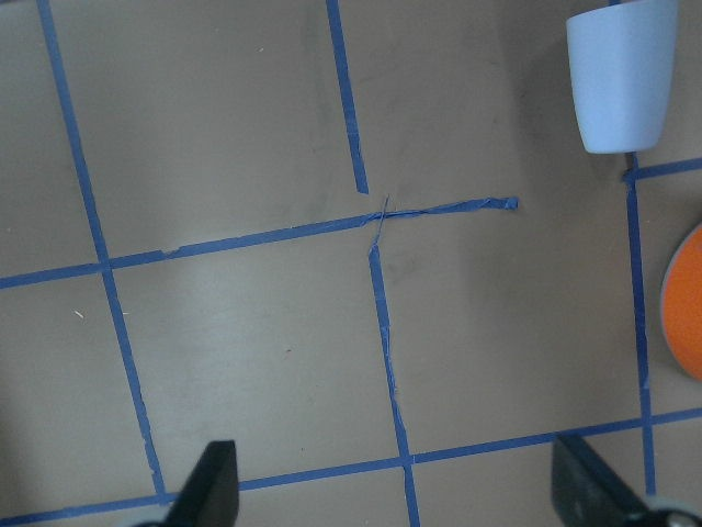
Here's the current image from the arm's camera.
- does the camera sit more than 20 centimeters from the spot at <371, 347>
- Yes.
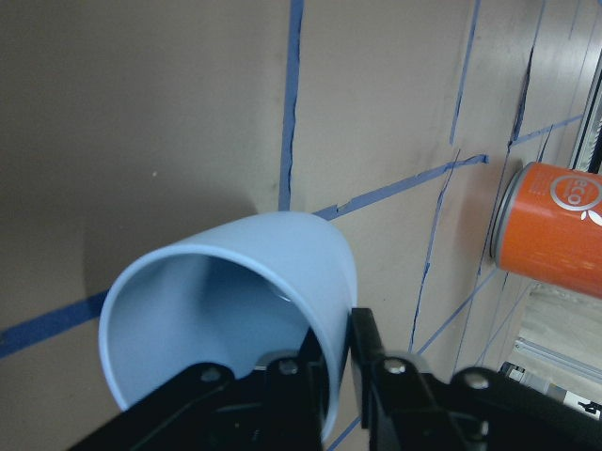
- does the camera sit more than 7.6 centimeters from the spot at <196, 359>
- Yes.
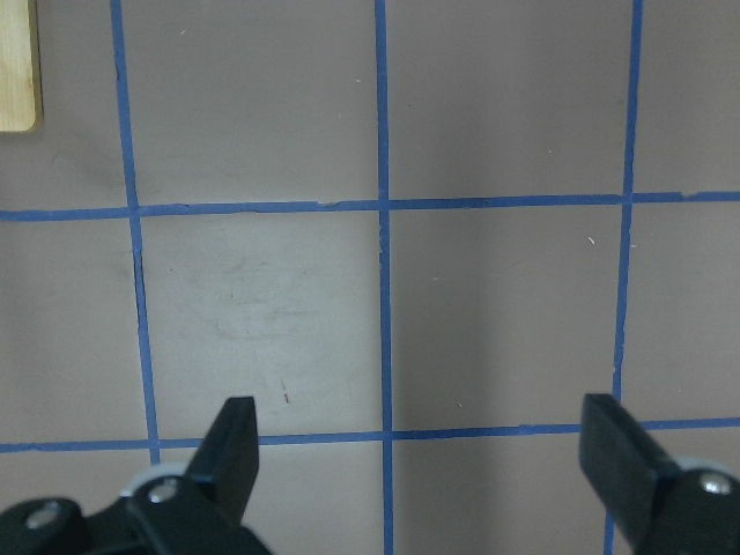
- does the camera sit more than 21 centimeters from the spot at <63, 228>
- Yes.
